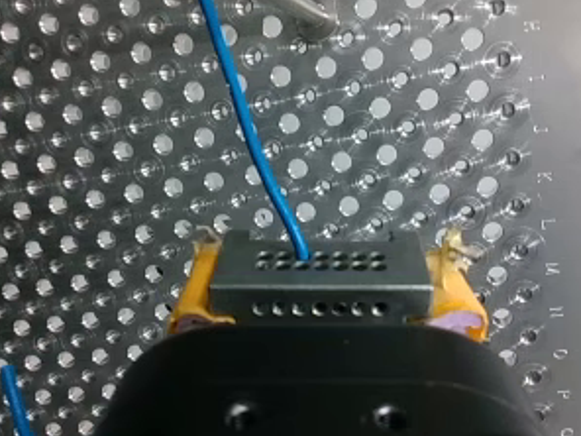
### Give the range difference of the point at 79,411 relative to the point at 497,130.
(a) 10.9 cm
(b) 7.7 cm
(b) 7.7 cm

### Give the range difference of the point at 12,230 relative to the point at 434,158.
(a) 7.5 cm
(b) 5.1 cm
(b) 5.1 cm

### How far from the camera would you say the point at 366,181 is?
(a) 12.3 cm
(b) 26.1 cm
(b) 26.1 cm

### Find the distance between the point at 497,130 and the point at 434,158.
(a) 2.8 cm
(b) 1.4 cm
(c) 5.6 cm
(a) 2.8 cm

### Can you tell how far the point at 385,148 is from the camera?
(a) 25.5 cm
(b) 44.1 cm
(a) 25.5 cm

### The point at 189,240: less than 10 cm from camera?
(a) Yes
(b) No
(b) No

### Estimate the real-world distance between the point at 385,148 and the point at 366,181. Answer in centimeters.
1.7 cm

